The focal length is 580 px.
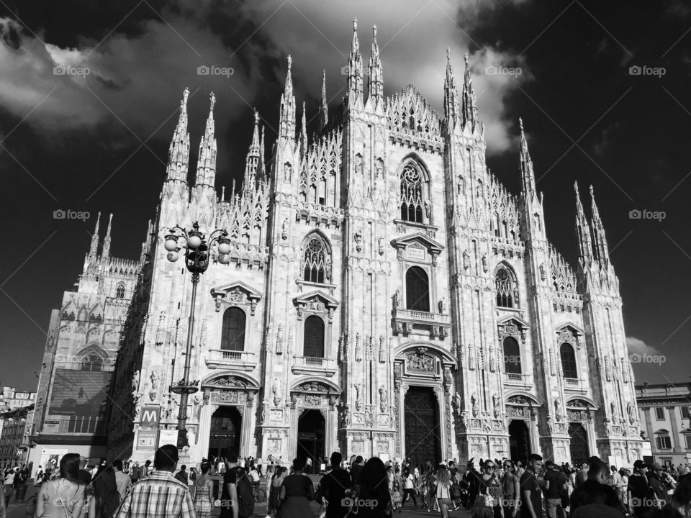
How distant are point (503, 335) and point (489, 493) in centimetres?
2268

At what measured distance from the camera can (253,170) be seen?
44031mm

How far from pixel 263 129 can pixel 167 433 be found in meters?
32.6

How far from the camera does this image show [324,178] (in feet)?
113

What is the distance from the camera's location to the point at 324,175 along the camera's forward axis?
34.6 m

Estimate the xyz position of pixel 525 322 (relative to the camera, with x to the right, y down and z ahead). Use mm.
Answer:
(11068, 3910, 35812)

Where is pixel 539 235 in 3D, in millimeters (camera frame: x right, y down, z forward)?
(12572, -1516, 37812)

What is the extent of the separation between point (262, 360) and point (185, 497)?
23.8 m

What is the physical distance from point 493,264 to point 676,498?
105ft

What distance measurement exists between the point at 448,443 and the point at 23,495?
67.3 ft

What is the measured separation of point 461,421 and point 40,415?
4144cm

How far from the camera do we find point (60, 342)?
55531 millimetres

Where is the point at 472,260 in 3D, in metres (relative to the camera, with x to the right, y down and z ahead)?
(7.73, 0.07, 35.50)

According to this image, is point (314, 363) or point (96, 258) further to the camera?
point (96, 258)

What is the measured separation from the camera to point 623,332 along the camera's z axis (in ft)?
122

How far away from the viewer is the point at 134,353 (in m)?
32.4

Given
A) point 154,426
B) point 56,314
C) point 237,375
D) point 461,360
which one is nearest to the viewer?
point 154,426

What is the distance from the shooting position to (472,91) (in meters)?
40.4

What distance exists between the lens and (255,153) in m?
44.8

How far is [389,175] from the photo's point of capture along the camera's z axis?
36.2 m

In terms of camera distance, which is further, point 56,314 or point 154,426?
point 56,314

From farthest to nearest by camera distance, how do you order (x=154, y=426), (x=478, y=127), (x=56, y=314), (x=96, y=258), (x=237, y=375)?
(x=96, y=258) > (x=56, y=314) > (x=478, y=127) > (x=237, y=375) > (x=154, y=426)
